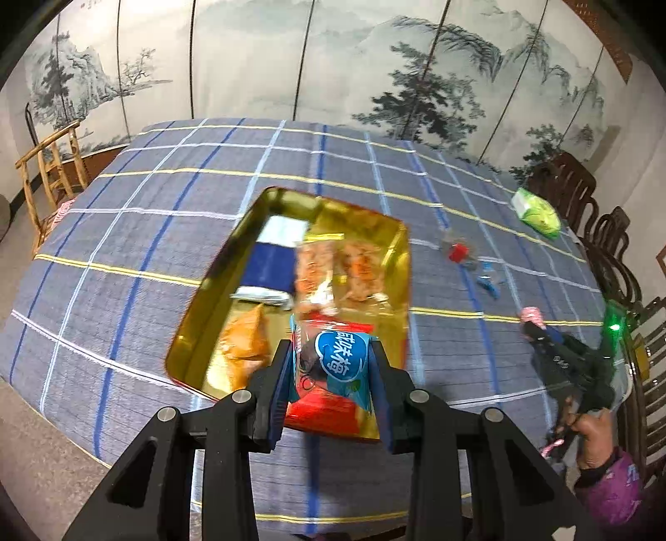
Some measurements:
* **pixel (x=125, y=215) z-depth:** 11.2 in
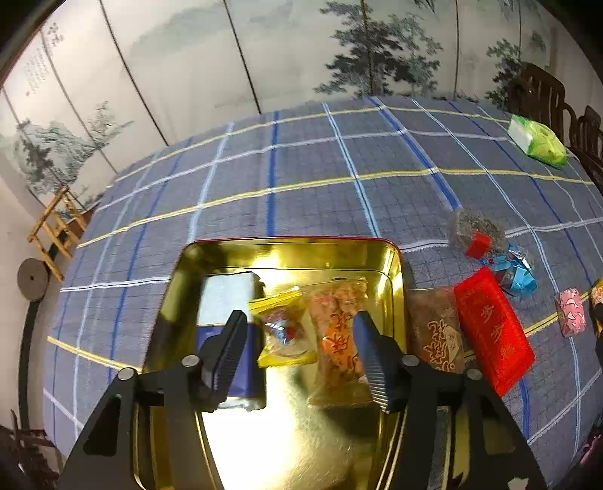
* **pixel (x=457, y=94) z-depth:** 29.7 in
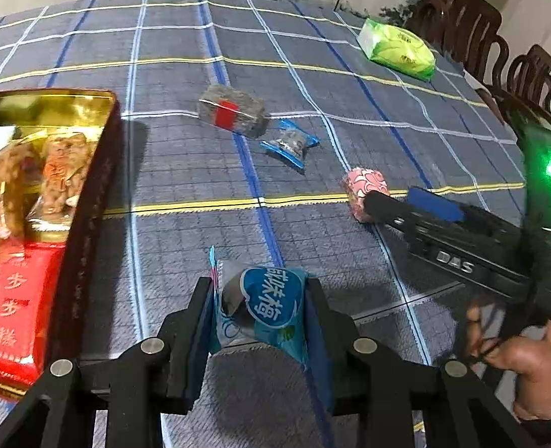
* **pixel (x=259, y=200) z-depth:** 10.1 in
